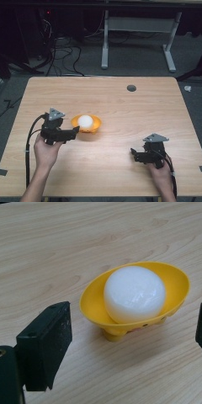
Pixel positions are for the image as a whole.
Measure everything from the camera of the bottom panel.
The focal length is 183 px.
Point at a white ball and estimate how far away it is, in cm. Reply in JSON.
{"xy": [134, 293], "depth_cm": 18.2}
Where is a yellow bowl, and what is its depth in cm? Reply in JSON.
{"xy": [173, 286], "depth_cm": 21.9}
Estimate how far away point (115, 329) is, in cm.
18.0
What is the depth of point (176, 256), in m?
0.310
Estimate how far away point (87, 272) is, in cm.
27.8
